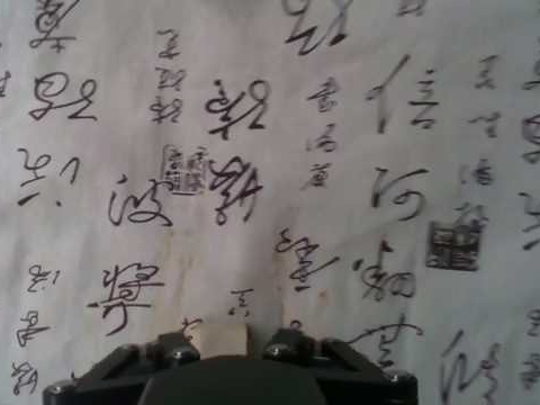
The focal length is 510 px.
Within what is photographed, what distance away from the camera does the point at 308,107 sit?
1.046 feet

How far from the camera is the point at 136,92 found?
0.31 metres

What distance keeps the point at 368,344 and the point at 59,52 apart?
0.857 feet

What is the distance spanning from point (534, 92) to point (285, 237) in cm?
17.8

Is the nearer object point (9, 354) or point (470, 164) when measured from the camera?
point (9, 354)

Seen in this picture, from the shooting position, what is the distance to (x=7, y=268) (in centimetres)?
29.9

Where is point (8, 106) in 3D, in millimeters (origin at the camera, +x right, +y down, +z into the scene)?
(-162, -60, 307)

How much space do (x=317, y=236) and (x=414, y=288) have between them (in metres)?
0.07

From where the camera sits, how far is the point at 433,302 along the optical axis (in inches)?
12.43

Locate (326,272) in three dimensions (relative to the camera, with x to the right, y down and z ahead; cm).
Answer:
(3.5, 4.3, 31.3)

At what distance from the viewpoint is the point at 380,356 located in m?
0.31

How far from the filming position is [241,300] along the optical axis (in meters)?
0.31

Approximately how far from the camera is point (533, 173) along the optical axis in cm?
32.1

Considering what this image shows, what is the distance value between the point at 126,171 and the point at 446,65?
208mm

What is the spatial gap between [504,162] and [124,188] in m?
0.23

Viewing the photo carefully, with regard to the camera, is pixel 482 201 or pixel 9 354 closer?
pixel 9 354

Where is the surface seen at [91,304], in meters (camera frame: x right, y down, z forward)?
(-0.107, 0.061, 0.301)

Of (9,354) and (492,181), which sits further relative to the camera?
(492,181)

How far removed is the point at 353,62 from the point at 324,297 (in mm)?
146

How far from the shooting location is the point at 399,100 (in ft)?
1.05

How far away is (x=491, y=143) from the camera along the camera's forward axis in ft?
1.06
